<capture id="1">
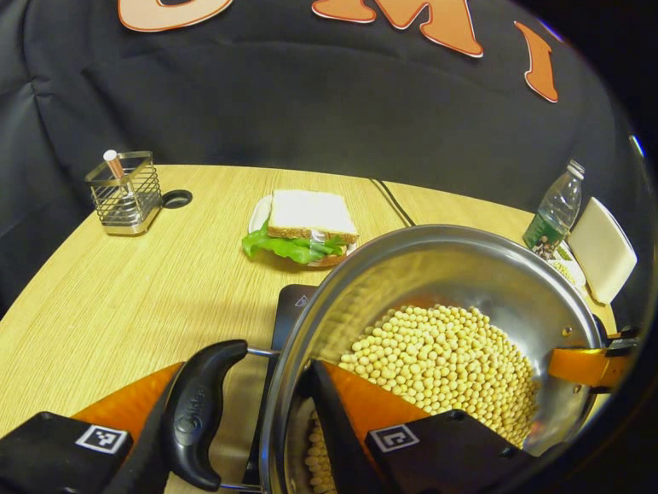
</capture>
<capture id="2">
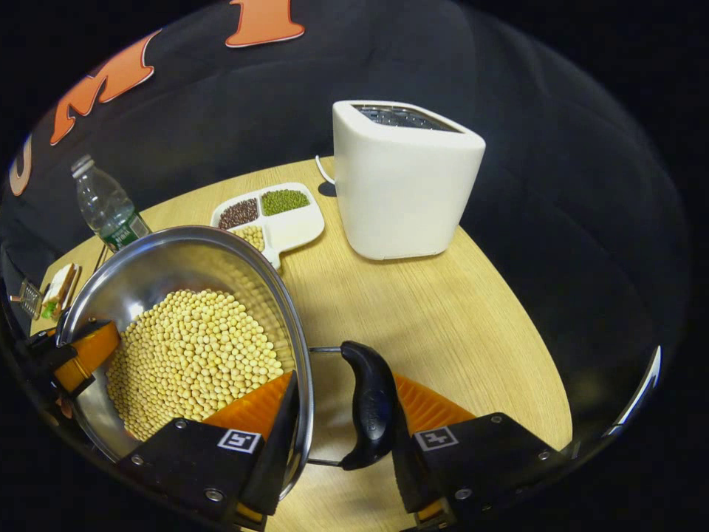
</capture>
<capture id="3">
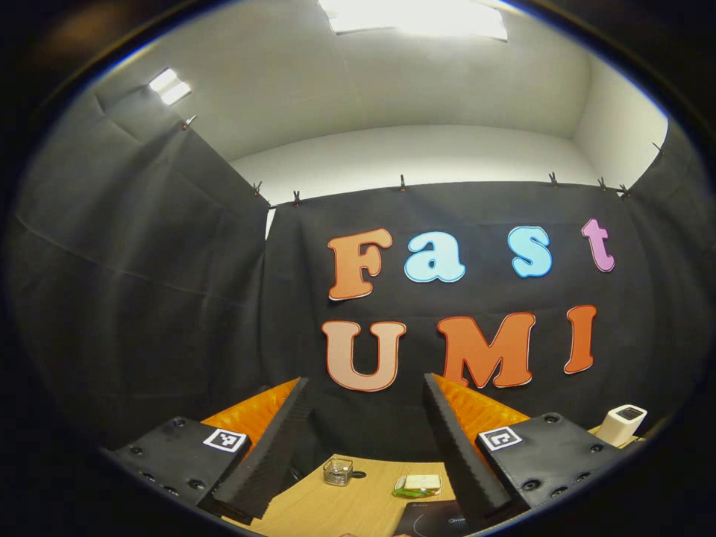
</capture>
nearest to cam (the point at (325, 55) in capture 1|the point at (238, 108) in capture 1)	The point at (325, 55) in capture 1
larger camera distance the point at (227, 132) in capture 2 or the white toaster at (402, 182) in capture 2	The point at (227, 132) in capture 2
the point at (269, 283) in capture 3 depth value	97 cm
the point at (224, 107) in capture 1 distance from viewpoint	46 cm
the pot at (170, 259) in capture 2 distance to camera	17 cm
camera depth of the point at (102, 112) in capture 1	40 cm
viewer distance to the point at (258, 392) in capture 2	10 cm
